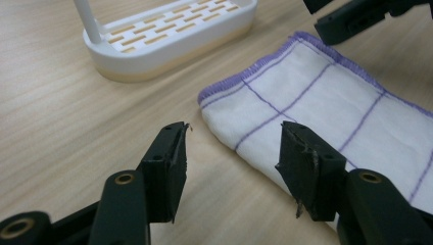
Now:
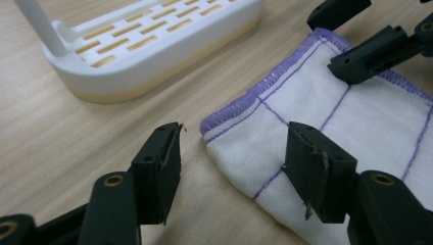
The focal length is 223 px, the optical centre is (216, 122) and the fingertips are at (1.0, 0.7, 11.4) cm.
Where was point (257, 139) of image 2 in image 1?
[240, 109]
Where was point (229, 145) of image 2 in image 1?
[218, 111]
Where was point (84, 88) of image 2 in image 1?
[111, 68]
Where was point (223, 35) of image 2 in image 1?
[220, 36]
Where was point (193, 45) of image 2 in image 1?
[195, 42]
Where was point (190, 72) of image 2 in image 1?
[192, 64]
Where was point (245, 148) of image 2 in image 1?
[231, 115]
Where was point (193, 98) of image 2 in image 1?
[194, 82]
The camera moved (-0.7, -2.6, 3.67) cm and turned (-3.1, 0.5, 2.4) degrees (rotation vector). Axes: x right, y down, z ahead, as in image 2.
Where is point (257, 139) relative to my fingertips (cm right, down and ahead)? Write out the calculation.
In image 1: (240, 109)
Lens distortion: small
Without the rotation = (240, 109) rotated by (3.1, -0.5, -2.4) degrees = (237, 96)
Disparity in y = 96 - 139 = -43 px
Pixels from centre = 96 - 122 = -26 px
Depth = (focal length × move down - pixels from centre × move ahead) / disparity = (223 × (-2.6) - (-26) × 3.67) / (-43) = (-579.8 - (-95.42)) / (-43) = -484.38 / (-43) = 11.3 cm
Right of the camera = (x - centre x) × depth / focal length = (257 - 216) × 11.3 / 223 = 2.1 cm
Down from the camera = (y - centre y) × depth / focal length = (139 - 122) × 11.3 / 223 = 0.9 cm
From the fingertips = (right, down, depth) - fingertips = (2.1, 0.9, 11.3) - (1.0, 0.7, 11.4) = (1.1, 0.2, -0.1) cm
Would closing now pinch that exact spot? yes
